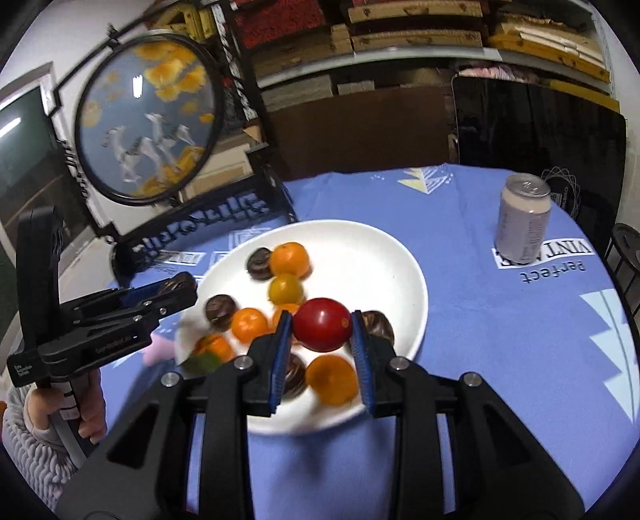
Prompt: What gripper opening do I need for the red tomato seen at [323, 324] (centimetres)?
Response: 3 centimetres

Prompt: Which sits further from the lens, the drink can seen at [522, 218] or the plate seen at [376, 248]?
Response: the plate

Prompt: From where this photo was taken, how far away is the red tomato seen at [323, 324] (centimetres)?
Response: 11 centimetres

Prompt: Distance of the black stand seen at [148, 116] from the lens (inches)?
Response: 11 inches

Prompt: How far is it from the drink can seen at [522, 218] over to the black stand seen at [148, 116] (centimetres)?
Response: 52 centimetres

